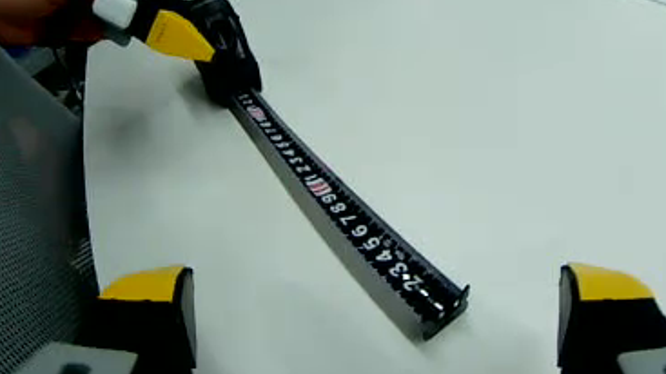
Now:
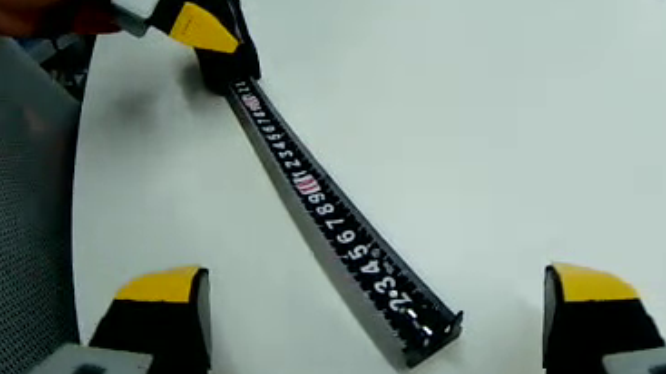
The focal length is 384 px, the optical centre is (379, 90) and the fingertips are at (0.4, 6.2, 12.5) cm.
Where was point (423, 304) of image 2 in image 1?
[432, 283]
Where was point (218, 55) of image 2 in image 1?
[209, 66]
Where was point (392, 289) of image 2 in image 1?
[405, 273]
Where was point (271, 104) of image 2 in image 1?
[276, 114]
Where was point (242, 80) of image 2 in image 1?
[244, 93]
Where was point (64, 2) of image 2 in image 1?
[55, 13]
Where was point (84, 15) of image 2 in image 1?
[81, 27]
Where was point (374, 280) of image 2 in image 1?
[388, 266]
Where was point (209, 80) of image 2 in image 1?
[212, 93]
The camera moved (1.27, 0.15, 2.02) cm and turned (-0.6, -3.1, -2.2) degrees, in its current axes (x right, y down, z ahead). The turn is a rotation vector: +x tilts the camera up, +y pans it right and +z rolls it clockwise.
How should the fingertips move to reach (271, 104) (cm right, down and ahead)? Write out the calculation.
Match in image 1: (276, 114)
Lens distortion: small
Corrected for the turn = (276, 114) rotated by (0.6, 3.1, 2.2) degrees = (297, 106)
Disparity in x = 297 - 271 = 26 px
Pixels from centre = 297 - 379 = -82 px
Depth = (focal length · move right - pixels from centre · move ahead) / disparity = (384 · 1.27 - (-82) · 2.02) / 26 = (487.68 - (-165.64)) / 26 = 653.32 / 26 = 25.1 cm
Right of the camera ≈ -7.3 cm
Down from the camera ≈ 0.9 cm
Offset = (right, down, depth) - fingertips = (-7.3, 0.9, 25.1) - (0.4, 6.2, 12.5) = (-7.7, -5.3, 12.6) cm
Between the fingers? no
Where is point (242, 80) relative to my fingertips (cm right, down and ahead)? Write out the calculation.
Match in image 1: (244, 93)
Lens distortion: small
Corrected for the turn = (244, 93) rotated by (0.6, 3.1, 2.2) degrees = (267, 84)
Disparity in x = 267 - 242 = 25 px
Pixels from centre = 267 - 379 = -112 px
Depth = (focal length · move right - pixels from centre · move ahead) / disparity = (384 · 1.27 - (-112) · 2.02) / 25 = (487.68 - (-226.24)) / 25 = 713.92 / 25 = 28.6 cm
Right of the camera ≈ -10.7 cm
Down from the camera ≈ -0.8 cm
Offset = (right, down, depth) - fingertips = (-10.7, -0.8, 28.6) - (0.4, 6.2, 12.5) = (-11.1, -7.0, 16.1) cm
Between the fingers? no
